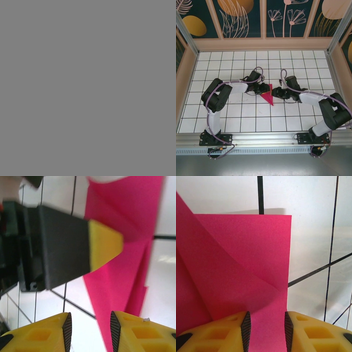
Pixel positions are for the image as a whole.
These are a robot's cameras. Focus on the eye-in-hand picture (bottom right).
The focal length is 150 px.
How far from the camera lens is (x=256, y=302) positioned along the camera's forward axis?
0.310ft

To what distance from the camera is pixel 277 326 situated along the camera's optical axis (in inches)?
4.44

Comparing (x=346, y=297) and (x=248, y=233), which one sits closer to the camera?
(x=248, y=233)

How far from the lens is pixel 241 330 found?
6.8 centimetres

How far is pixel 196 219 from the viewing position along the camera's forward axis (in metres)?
0.06

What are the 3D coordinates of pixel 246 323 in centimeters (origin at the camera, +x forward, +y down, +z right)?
(8.2, 3.4, -1.0)

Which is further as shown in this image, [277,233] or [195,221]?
[277,233]

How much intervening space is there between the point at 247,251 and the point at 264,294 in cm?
3.3

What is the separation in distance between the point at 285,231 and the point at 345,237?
0.409 ft

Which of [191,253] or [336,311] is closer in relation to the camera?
[191,253]

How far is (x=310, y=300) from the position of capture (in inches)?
5.92

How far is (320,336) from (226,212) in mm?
77

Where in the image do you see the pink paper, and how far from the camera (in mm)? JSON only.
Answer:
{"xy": [240, 267], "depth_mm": 81}

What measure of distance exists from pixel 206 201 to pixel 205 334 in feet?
0.20

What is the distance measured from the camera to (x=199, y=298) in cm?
7.1

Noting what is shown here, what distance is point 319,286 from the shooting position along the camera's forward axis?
0.16 m

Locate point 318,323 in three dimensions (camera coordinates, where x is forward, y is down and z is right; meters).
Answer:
(0.072, 0.030, 0.027)

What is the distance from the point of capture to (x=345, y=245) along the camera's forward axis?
186 mm
